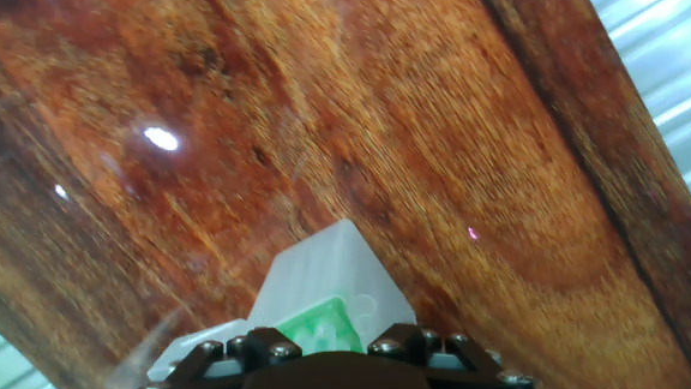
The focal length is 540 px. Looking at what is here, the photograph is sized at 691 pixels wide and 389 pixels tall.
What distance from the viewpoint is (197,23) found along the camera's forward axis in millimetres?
409

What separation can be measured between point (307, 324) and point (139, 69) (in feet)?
0.786

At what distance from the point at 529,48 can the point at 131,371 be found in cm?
47.6

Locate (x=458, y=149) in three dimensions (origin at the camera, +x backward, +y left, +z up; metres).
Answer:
(-0.436, -0.091, 0.036)

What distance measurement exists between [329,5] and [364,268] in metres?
0.200

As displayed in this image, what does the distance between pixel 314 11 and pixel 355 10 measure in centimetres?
3.0

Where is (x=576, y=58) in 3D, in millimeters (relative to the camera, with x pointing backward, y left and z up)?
(-403, -172, 101)

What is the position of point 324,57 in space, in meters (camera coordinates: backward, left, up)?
(-0.413, 0.016, 0.105)

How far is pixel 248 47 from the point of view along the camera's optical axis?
1.357ft

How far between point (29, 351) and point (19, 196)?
173mm

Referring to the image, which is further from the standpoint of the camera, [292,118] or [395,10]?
[292,118]

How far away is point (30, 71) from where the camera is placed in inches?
17.00

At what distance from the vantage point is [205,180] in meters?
0.461

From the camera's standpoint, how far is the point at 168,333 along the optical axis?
528 millimetres

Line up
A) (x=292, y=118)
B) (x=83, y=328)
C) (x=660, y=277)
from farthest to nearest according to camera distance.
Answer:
1. (x=83, y=328)
2. (x=660, y=277)
3. (x=292, y=118)

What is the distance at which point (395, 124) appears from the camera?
0.431m

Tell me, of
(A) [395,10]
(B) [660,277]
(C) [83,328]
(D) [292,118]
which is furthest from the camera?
(C) [83,328]

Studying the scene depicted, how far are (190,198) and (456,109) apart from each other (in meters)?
0.237

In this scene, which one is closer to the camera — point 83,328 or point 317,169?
point 317,169

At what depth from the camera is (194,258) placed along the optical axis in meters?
0.493

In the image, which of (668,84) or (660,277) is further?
(660,277)

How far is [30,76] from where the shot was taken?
43.3 centimetres

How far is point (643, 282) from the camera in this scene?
0.478m
